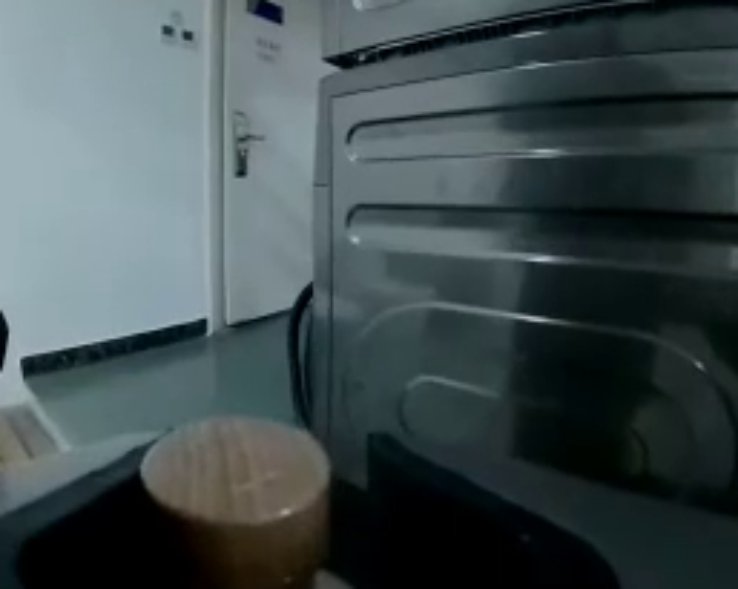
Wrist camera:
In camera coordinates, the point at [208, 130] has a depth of 187 centimetres.
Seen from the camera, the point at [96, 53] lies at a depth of 135 centimetres.
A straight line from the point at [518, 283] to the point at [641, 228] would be 12 centimetres long.
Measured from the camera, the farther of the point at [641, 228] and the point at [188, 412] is the point at [188, 412].
